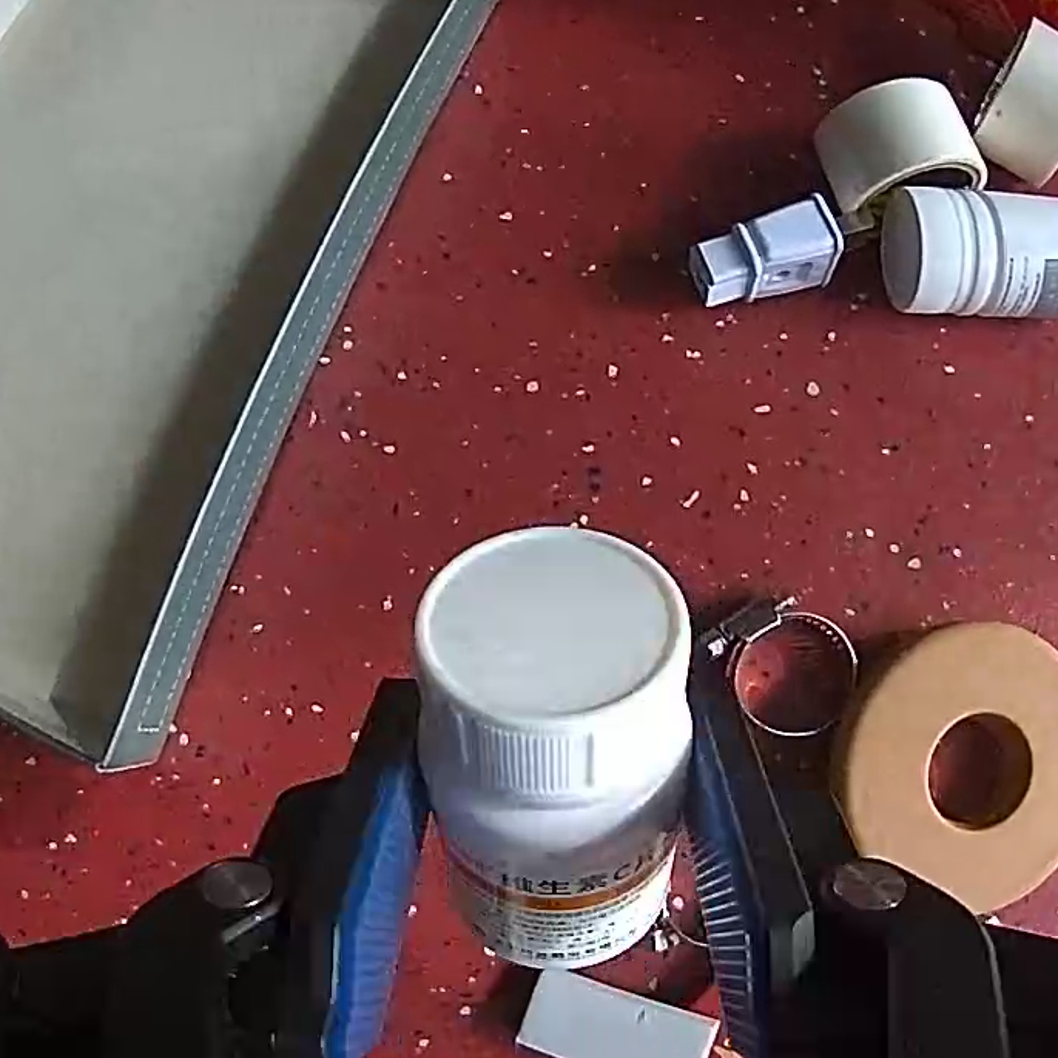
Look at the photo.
width check, the white pill bottle at column 549, row 634 vs 1.6 inches: is it wider
a: No
b: Yes
=> a
From the camera's point of view, is the white pill bottle at column 549, row 634 or the tape roll at column 1021, row 802 farther away?
a: the white pill bottle
b: the tape roll
=> b
